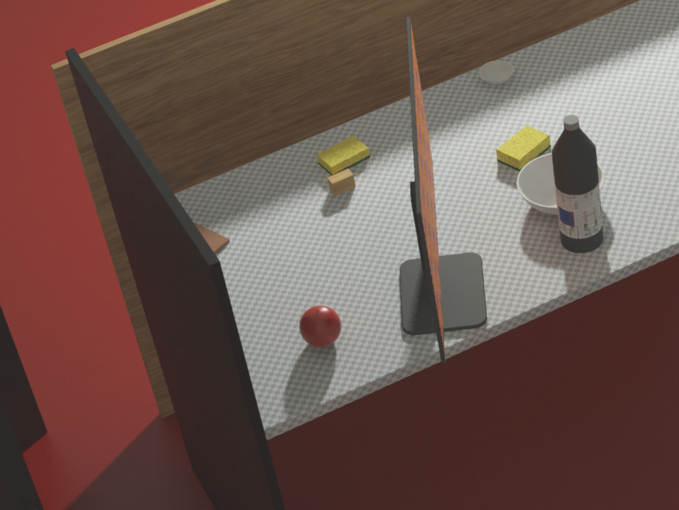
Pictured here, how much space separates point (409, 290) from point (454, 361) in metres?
1.068

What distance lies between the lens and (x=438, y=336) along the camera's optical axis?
11.472 ft

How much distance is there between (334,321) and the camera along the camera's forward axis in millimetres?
3736

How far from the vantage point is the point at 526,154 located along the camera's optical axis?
407.7 cm

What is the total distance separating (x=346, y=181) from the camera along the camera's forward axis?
411.5 cm

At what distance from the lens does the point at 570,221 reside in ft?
12.514

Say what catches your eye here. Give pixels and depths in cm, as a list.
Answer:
- bottle [577, 189]: 375.3 cm

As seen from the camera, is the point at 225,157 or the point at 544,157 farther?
the point at 225,157

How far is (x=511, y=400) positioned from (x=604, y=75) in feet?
2.987

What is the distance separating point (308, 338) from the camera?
373.8 cm

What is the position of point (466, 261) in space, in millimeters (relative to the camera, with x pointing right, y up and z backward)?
(260, -14, -3884)

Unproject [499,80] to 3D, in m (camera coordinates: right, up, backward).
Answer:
(0.364, 0.396, -4.306)

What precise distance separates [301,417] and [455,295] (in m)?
0.416

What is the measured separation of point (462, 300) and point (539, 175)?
39.1cm

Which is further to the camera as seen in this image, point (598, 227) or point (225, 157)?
point (225, 157)

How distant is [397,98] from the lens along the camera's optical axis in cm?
463.5

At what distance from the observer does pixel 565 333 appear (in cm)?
489.6

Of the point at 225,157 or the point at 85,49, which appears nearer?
the point at 225,157
